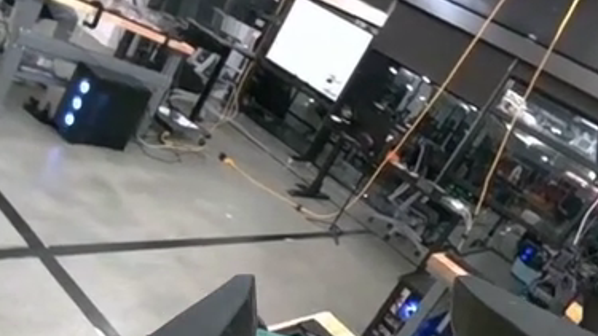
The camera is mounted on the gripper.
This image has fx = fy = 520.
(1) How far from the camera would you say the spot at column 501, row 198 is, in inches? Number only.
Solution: 169.4
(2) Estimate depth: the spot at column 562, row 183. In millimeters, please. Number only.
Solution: 4125
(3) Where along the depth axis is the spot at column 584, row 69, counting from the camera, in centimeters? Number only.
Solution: 413.7
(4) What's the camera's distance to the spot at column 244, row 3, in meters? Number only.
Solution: 4.121
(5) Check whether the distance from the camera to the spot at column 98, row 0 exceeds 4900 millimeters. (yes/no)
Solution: no
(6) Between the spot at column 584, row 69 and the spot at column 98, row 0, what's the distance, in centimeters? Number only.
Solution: 360.5
